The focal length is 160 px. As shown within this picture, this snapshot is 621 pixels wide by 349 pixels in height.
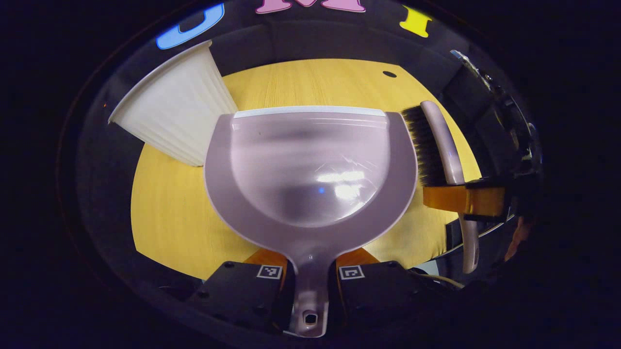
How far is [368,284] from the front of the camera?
0.056m

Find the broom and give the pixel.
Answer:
(444,145)

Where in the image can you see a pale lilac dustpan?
[310,165]

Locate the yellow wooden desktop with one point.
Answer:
(170,213)

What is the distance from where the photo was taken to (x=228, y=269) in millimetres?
67

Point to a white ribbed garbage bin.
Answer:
[170, 106]

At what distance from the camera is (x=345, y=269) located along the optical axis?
0.074 m

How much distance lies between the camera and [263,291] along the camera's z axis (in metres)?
0.053

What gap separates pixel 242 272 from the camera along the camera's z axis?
6.8 centimetres

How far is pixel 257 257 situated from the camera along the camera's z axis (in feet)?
0.308

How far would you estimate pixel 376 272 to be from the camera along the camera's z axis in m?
0.066

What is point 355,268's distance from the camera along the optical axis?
73 millimetres
